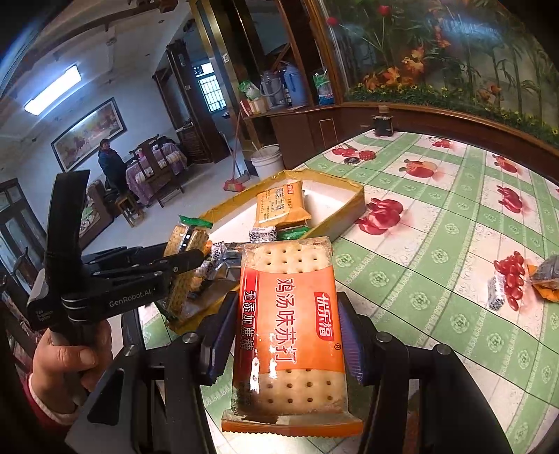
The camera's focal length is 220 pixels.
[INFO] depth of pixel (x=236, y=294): 11.0 centimeters
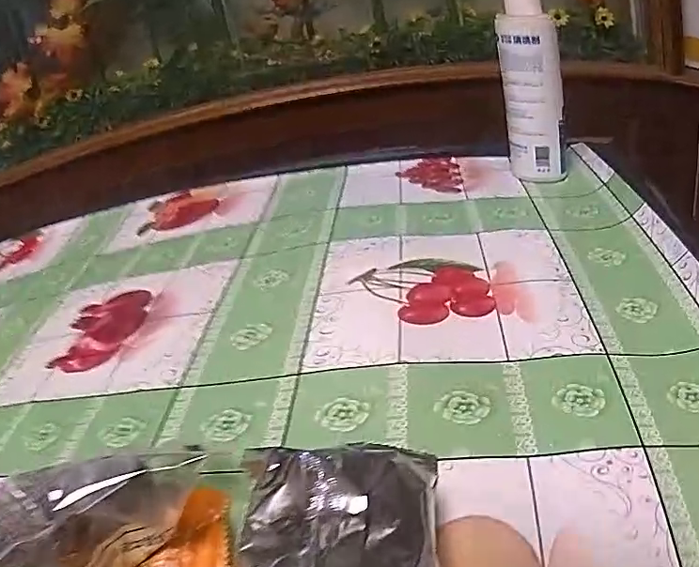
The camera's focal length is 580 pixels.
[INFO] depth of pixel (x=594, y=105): 107.7 centimeters
